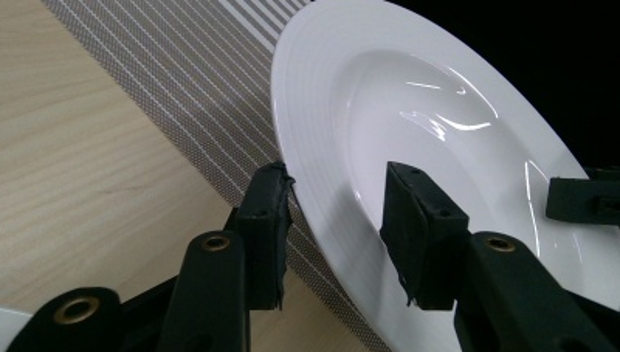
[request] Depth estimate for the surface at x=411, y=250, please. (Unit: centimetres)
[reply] 8.4 cm
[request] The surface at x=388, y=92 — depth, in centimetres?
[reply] 18.7 cm
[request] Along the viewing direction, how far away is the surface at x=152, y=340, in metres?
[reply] 0.061 m
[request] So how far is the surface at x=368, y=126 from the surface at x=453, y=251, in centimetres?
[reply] 10.5 cm
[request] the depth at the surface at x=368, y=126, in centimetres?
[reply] 17.2 cm
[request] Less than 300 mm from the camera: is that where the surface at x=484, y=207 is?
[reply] Yes
